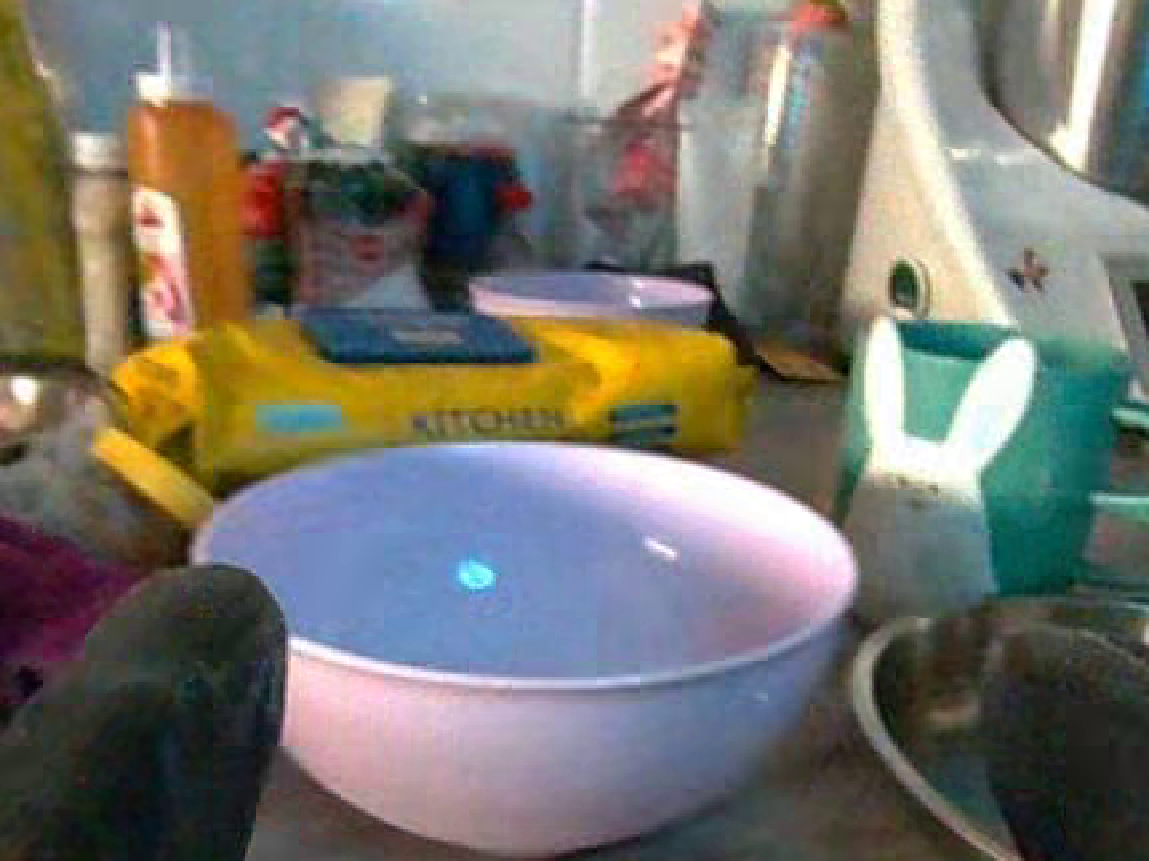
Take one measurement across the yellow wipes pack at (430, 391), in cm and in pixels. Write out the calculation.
Physical span ≈ 25.1 cm
Opposite edges: (121, 415), (743, 367)
Span in pixels = √((743 - 121)² + (415 - 367)²) = 624 px
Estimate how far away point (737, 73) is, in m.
0.732
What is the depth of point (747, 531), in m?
0.274
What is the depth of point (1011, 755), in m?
0.096
